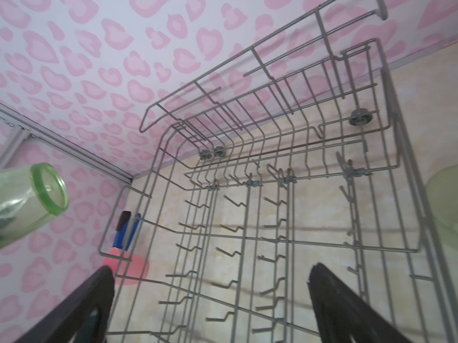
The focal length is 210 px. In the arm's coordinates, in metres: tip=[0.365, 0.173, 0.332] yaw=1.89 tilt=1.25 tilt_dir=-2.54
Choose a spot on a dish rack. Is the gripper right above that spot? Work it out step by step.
Dish rack: at (281, 183)
Where the gripper would land: (352, 315)
Offset right in the image: about -0.044 m
Offset up in the image: about 0.210 m
Image right, in the arm's axes = (cos(yaw), sin(yaw)) = (cos(1.89), sin(1.89)) = (-0.314, 0.949)
Image up, in the arm's axes = (-sin(yaw), cos(yaw)) = (-0.949, -0.314)
Move = offset right * image right + offset up * image up = -0.044 * (-0.314, 0.949) + 0.210 * (-0.949, -0.314) = (-0.185, -0.108) m
Target = tip + move = (0.365, 0.173) + (-0.185, -0.108) = (0.180, 0.065) m
Distance to move = sqrt((-0.185)^2 + (-0.108)^2) = 0.214 m
Lined up (within 0.02 m)? 0.214 >= 0.02, so no
